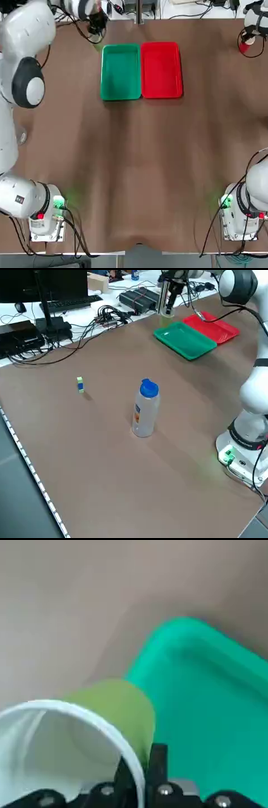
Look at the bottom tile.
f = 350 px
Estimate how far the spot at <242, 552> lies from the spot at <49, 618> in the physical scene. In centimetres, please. It's about 19.5 centimetres.
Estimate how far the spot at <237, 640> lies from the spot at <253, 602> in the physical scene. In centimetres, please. It's about 4.1 centimetres.
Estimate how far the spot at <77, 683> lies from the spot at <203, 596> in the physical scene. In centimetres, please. It's about 14.7 centimetres.
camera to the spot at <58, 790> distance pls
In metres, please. About 0.176 metres from the camera.
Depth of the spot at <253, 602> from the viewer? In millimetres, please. 324 millimetres or so.
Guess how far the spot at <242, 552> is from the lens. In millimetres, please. It's 320 millimetres away.
